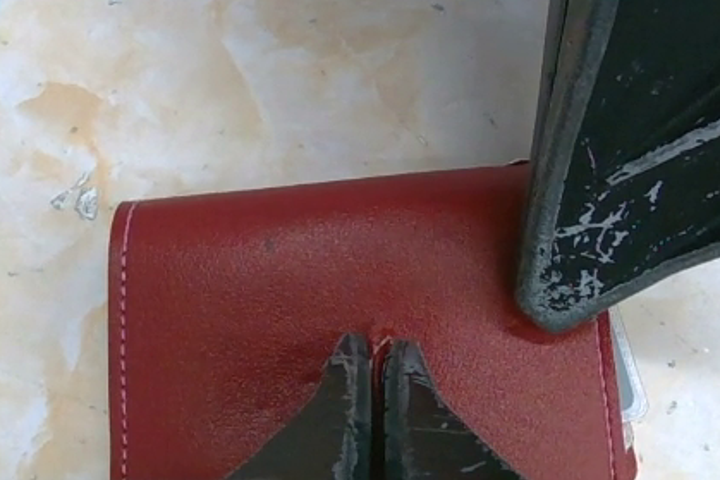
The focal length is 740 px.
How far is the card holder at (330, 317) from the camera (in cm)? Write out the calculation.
Actual span ≈ 10.6 cm
Edge pixels: (109, 337), (610, 337)
Span in pixels = 610 − 109 = 501 px
Depth = focal length × actual span ÷ span in pixels = 740 × 10.6 ÷ 501 = 15.7 cm
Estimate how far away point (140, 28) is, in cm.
19.2
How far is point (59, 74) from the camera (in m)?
0.190
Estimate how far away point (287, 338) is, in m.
0.159
